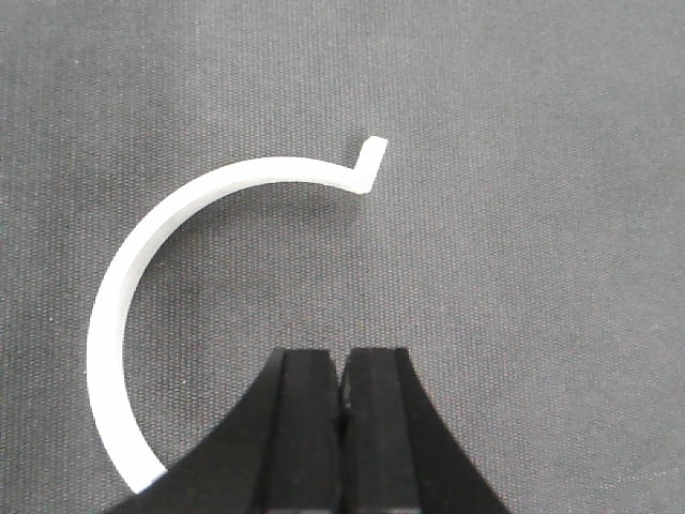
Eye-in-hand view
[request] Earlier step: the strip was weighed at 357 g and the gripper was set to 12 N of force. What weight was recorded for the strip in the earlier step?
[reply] 357 g
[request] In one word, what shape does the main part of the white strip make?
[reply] Arc
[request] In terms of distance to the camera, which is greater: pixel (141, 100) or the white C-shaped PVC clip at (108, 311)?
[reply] Pixel (141, 100) is the farther one.
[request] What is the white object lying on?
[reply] The white object is lying on a dark grey woven surface.
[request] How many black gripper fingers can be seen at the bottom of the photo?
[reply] There are two black gripper fingers.
